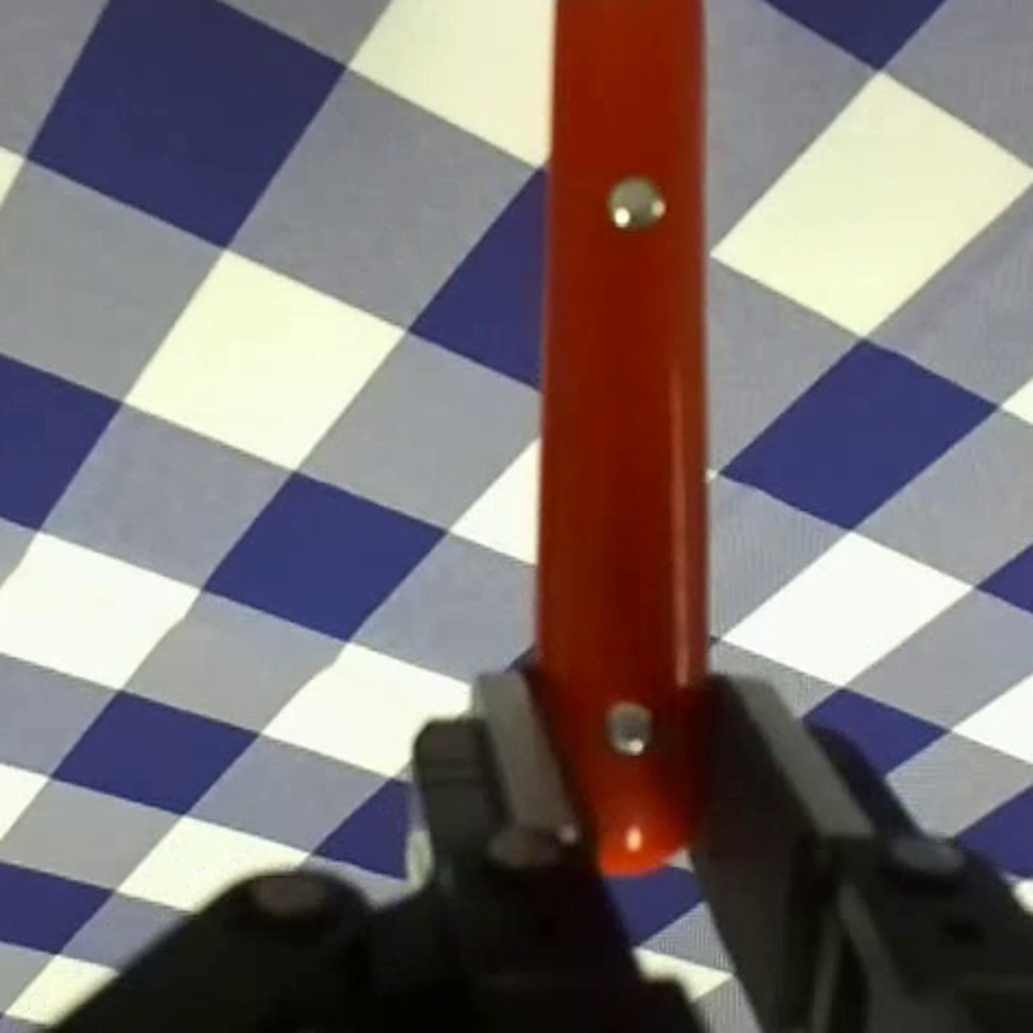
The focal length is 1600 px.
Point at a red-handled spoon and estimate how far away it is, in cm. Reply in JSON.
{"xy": [627, 354], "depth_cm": 15.6}
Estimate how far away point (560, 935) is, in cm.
11.8
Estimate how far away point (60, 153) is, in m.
0.283
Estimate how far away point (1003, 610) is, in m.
0.388
